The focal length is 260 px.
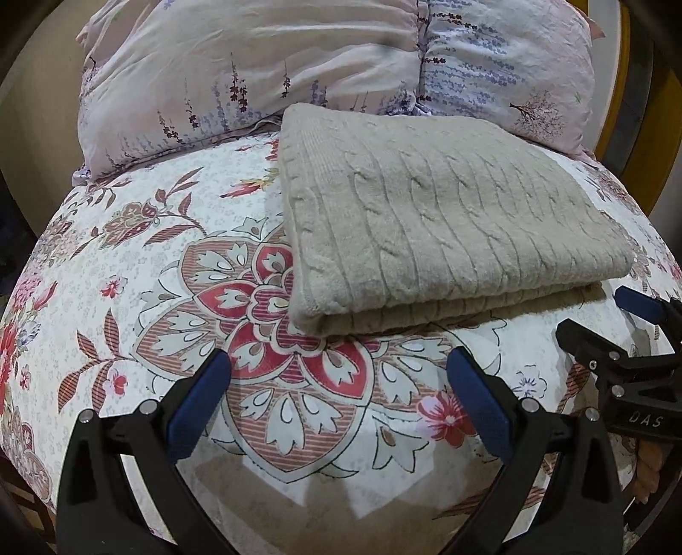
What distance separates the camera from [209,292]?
138 mm

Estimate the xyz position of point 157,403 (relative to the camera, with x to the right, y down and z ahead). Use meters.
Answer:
(-0.060, 0.041, 0.064)

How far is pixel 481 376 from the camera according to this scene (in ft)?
0.266

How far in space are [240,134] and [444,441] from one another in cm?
36.4

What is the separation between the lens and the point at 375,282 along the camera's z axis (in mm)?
99

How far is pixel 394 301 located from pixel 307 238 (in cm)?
4.4

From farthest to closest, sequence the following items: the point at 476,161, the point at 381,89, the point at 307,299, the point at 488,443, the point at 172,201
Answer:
the point at 381,89 → the point at 172,201 → the point at 476,161 → the point at 307,299 → the point at 488,443

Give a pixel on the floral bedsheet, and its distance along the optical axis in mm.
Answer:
(128, 264), 153 mm

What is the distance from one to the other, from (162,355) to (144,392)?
24 mm

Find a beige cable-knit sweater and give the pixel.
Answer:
(443, 221)

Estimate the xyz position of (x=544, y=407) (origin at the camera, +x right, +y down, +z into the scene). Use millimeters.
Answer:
(111, 69, 95)

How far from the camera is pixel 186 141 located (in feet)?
0.879

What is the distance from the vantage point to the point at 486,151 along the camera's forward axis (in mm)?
142

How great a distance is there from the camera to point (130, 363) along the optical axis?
4.23 inches

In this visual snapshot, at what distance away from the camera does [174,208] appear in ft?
0.640

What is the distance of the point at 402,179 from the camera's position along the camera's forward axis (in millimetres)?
117

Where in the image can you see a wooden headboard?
(613, 106)

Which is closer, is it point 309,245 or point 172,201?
point 309,245

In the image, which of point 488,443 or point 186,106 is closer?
point 488,443

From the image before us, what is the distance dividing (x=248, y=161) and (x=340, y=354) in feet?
0.712
